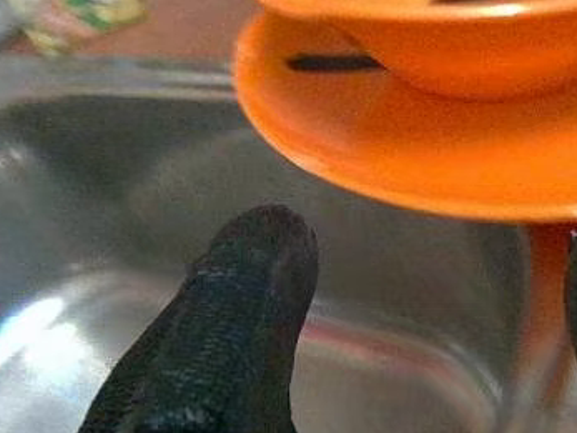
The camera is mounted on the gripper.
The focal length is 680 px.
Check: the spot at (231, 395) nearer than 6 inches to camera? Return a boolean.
true
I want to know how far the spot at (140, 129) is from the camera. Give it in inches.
14.5 inches
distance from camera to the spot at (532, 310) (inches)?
6.9 inches
